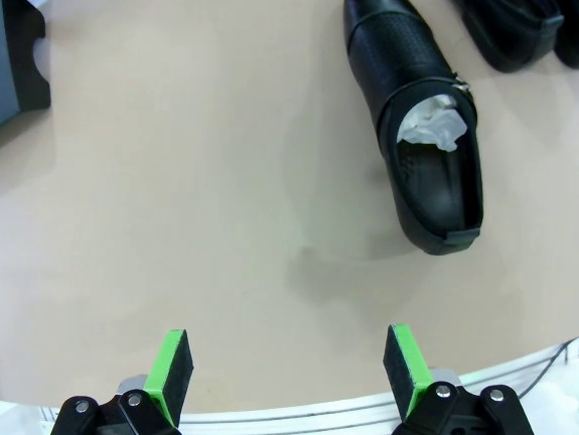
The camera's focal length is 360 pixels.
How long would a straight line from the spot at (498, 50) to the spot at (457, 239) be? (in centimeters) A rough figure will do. Estimated: 19 centimeters.
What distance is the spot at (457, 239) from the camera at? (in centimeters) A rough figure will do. That's 24 centimeters.
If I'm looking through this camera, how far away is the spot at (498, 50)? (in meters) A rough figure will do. It's about 0.28 meters away.
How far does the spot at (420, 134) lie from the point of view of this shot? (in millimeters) 282 millimeters from the camera.
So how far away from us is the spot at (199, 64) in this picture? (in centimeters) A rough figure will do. 36 centimeters.
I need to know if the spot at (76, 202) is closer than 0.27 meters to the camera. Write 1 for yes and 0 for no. 0
